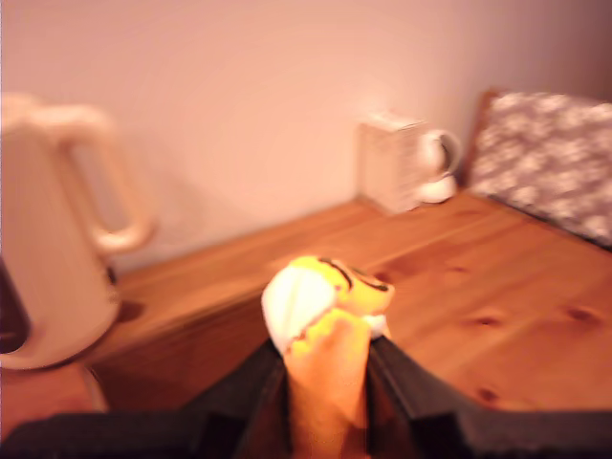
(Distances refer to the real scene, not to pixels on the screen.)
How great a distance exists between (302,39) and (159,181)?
10.93 inches

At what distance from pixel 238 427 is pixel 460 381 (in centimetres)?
41.8

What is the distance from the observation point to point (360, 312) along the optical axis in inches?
4.11

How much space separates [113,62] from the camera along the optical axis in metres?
0.495

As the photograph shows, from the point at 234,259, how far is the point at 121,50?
0.304 m

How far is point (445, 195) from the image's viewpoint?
756mm

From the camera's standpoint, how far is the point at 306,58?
0.616 metres

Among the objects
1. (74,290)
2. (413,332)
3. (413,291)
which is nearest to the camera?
(74,290)

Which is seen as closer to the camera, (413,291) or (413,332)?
(413,332)

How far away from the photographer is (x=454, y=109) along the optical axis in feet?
2.673

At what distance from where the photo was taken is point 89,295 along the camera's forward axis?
462mm

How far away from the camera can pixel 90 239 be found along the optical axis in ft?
1.476

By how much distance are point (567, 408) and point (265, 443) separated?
1.393 ft

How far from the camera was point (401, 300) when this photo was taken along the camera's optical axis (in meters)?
0.543

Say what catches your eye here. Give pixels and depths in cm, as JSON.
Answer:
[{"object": "looped handle", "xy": [120, 171], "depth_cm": 41.1}]

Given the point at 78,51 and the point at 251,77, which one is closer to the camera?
the point at 78,51

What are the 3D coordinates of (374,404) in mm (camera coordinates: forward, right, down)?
(97, 15, 38)

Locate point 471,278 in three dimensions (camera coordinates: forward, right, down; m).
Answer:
(0.577, 0.217, 0.061)
